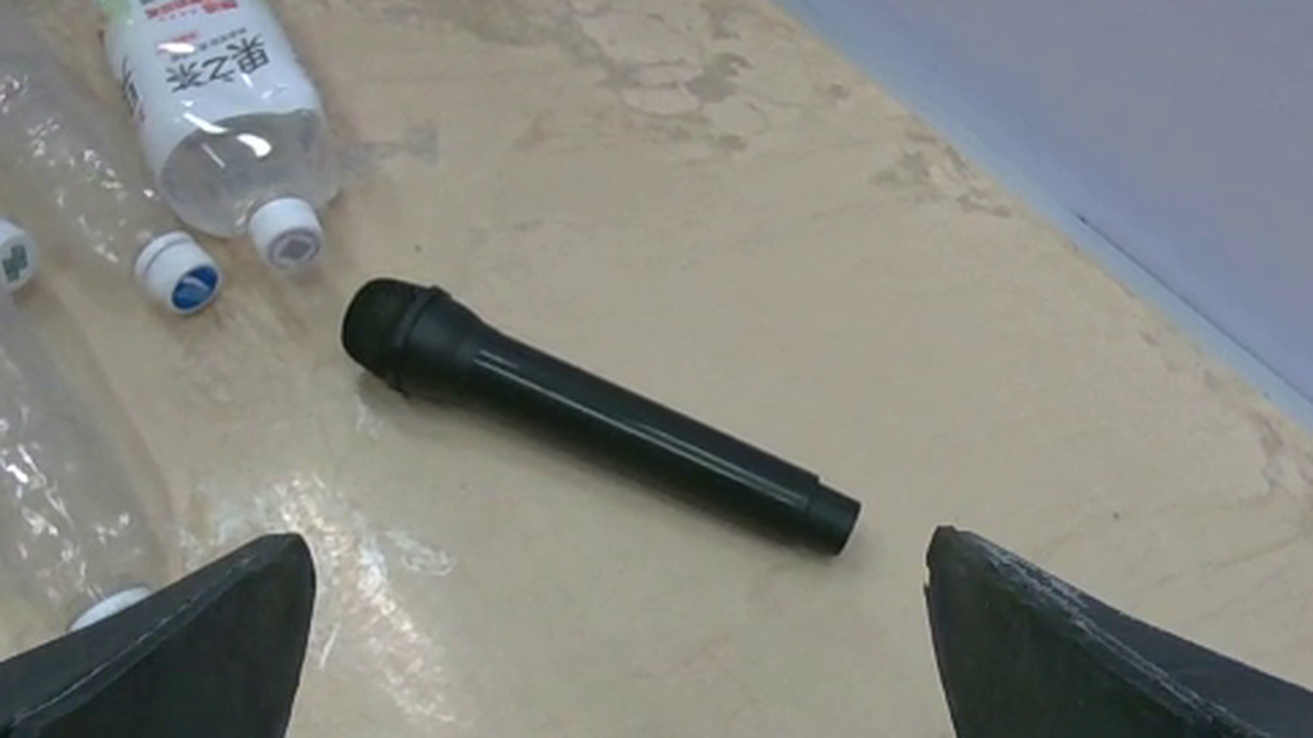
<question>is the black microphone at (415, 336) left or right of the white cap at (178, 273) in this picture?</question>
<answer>right</answer>
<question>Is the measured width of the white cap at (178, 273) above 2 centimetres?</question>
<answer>yes</answer>
